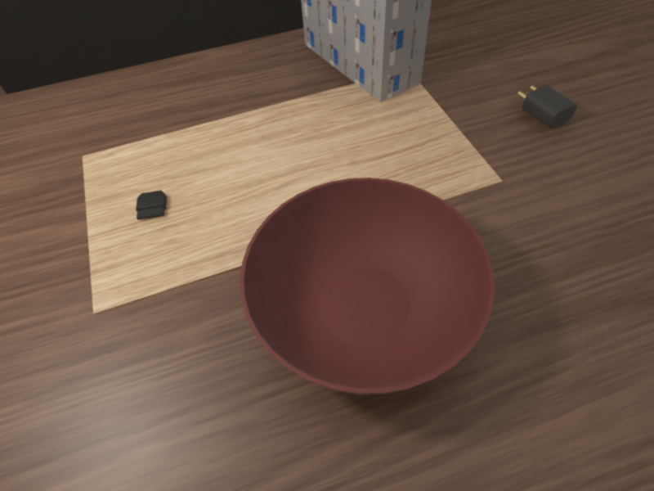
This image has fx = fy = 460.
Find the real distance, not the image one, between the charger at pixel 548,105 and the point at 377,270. Approximately 27.5 centimeters.
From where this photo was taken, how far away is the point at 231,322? Approximately 38.9 centimeters.
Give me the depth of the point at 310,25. Approximately 59.4 centimeters.
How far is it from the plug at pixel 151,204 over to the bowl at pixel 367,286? Approximately 23.1 centimeters.
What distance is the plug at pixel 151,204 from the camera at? Approximately 45.9 centimeters.
